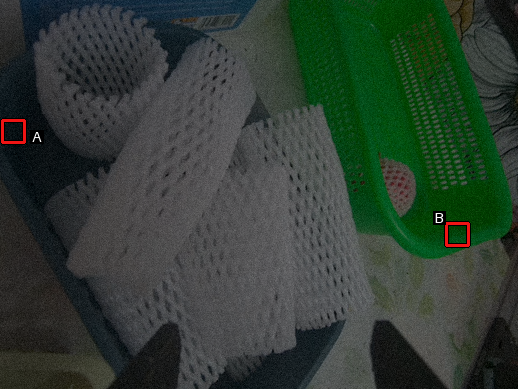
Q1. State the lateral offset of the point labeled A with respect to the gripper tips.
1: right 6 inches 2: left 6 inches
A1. 2: left 6 inches

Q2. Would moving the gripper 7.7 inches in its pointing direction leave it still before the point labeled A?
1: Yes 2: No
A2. 2: No

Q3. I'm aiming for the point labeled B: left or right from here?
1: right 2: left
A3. 1: right

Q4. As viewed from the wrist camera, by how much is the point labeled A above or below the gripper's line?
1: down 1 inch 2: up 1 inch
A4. 2: up 1 inch

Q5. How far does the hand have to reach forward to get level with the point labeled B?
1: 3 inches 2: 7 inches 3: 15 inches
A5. 2: 7 inches

